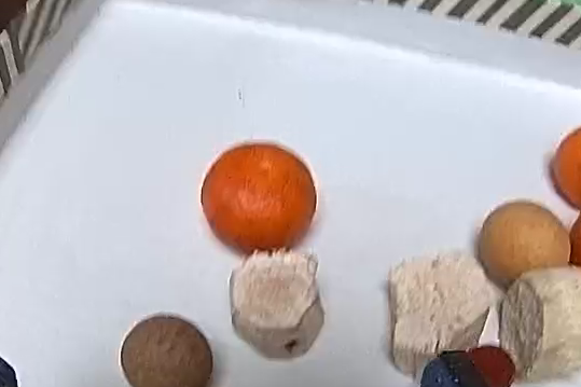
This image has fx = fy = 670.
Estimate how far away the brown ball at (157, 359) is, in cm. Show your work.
Actual size: about 2.3 cm
Endpoints: (120, 359), (213, 359)
Size in the image = 213 - 120 = 93 px
Depth = focal length * actual size / size in the image = 670 * 2.3 / 93 = 16.6 cm
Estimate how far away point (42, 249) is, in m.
0.195
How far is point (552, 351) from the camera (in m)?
0.150
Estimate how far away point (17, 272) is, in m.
0.189
